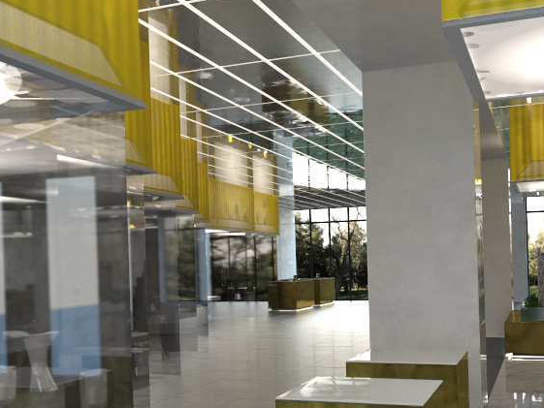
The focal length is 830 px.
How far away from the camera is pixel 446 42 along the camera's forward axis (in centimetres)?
1214

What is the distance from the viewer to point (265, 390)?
51.1 feet

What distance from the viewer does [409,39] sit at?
1185 cm

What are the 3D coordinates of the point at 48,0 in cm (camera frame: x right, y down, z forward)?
(-170, -155, 627)

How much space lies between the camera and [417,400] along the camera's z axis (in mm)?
7317

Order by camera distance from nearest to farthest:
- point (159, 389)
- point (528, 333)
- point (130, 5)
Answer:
point (130, 5) → point (159, 389) → point (528, 333)

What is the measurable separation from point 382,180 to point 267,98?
5215 millimetres

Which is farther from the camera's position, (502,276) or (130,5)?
(502,276)

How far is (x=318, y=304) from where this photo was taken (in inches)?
1888

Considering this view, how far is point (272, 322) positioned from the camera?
1354 inches

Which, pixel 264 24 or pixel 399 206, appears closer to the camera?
pixel 264 24

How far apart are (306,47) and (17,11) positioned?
28.4 ft

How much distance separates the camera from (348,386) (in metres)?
8.20

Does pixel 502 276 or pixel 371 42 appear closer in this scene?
pixel 371 42

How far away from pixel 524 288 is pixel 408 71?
3648 cm

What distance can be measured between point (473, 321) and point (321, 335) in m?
14.8

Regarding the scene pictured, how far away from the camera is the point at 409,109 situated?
13.4 meters

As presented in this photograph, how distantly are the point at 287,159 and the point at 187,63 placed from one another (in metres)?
14.1

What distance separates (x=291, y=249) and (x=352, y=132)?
30.5m

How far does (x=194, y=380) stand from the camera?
55.7 ft

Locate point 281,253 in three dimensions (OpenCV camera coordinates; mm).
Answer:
(505, 3052, 51282)

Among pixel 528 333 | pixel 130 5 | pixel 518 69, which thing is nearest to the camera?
pixel 130 5

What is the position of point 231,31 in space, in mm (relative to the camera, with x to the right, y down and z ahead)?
(-635, -2587, 12787)
